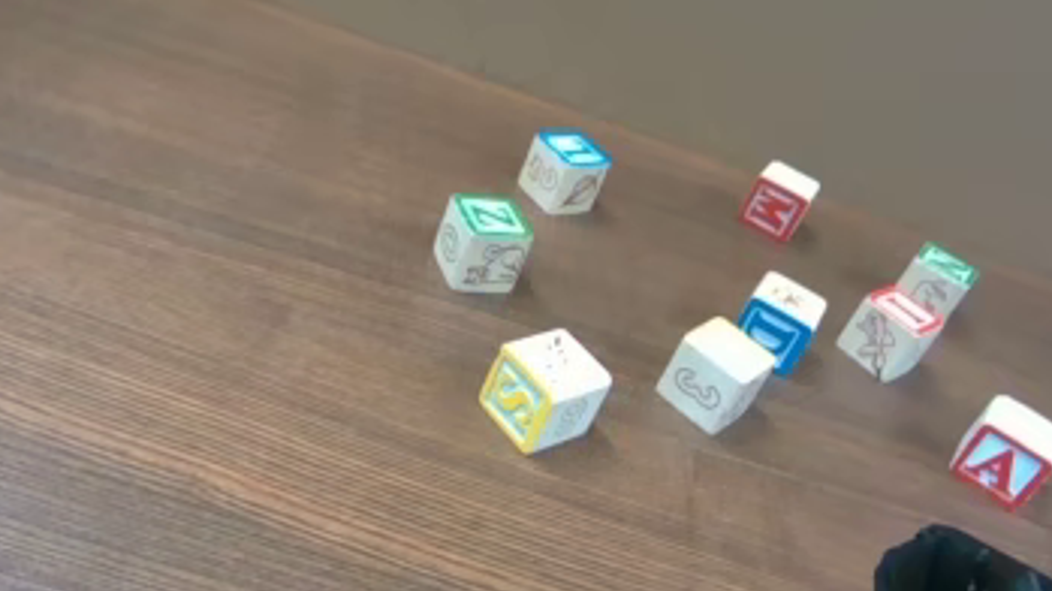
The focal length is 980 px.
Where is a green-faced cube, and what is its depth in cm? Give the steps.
Location: (486, 230)
Edges: (435, 242), (532, 242)
Size in pixels = 532 - 435 = 97 px
Actual size ~ 4.1 cm
Distance from the camera = focal length * actual size / size in pixels = 980 * 4.1 / 97 = 41.4 cm
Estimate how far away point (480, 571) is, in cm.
29.6
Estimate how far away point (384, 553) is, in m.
0.291
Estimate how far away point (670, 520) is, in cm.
33.9
